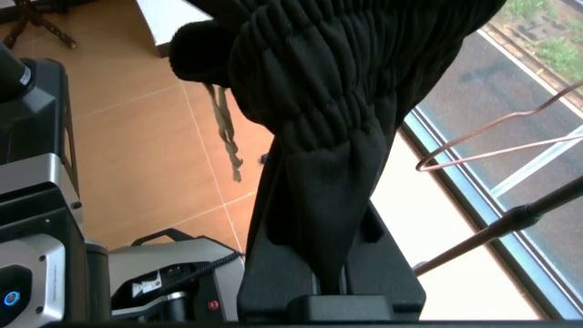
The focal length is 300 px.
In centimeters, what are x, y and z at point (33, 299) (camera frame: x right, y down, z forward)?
(-30.7, 16.3, 34.3)

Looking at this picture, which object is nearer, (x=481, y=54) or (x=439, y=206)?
(x=481, y=54)

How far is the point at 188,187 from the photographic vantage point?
137.2cm

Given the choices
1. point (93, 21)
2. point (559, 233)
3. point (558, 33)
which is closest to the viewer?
point (558, 33)

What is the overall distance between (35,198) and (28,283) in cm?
11.6

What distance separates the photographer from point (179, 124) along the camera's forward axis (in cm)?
154.7

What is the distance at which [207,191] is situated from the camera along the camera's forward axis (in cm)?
136.4

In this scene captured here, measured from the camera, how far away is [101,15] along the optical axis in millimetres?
2015

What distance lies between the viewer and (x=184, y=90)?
5.447 ft

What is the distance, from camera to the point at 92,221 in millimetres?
1287

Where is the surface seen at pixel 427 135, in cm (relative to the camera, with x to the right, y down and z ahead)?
(68.2, -14.0, 143.3)

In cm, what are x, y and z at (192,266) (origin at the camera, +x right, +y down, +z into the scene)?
(-31.9, 34.0, 96.0)

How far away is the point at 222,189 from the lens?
4.493ft

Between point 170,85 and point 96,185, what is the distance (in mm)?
679

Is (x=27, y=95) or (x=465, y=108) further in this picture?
(x=465, y=108)

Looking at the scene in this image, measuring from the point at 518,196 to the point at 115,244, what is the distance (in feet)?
5.478

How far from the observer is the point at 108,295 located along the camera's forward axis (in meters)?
0.468

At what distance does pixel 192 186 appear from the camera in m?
1.375

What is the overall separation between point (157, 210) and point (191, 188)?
0.178m

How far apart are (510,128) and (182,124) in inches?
57.71

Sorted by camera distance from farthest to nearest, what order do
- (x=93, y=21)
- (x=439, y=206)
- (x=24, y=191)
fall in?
(x=93, y=21) → (x=439, y=206) → (x=24, y=191)

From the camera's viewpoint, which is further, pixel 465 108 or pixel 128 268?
pixel 465 108

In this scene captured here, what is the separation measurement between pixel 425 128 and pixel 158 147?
1.355 m
